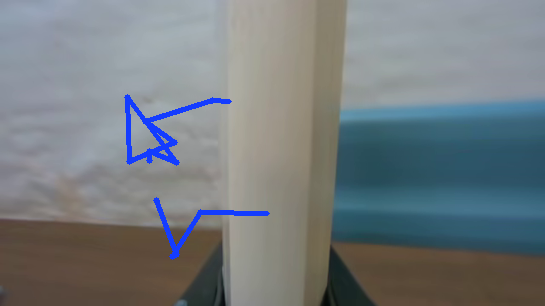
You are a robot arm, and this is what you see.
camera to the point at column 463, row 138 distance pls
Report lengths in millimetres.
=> around 386 millimetres
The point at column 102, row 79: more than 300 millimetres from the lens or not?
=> yes
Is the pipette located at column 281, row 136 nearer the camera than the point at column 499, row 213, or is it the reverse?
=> the pipette located at column 281, row 136
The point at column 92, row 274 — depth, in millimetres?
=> around 452 millimetres
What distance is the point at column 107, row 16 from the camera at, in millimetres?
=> around 458 millimetres
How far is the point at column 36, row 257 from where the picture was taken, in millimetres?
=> around 513 millimetres
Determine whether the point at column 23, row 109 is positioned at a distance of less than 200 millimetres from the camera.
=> no
